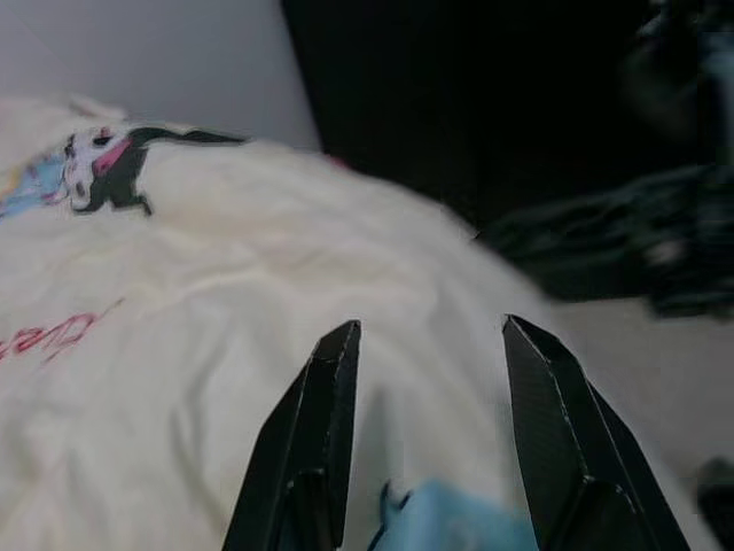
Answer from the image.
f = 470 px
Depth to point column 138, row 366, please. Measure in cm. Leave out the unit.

19.3

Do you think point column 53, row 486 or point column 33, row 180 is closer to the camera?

point column 53, row 486

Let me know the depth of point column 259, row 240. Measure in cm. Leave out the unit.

24.5

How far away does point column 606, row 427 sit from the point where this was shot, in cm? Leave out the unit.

7.5

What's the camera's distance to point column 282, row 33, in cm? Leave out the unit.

96.0

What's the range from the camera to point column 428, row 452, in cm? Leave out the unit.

14.8

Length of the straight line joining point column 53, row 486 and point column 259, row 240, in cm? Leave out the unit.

13.6

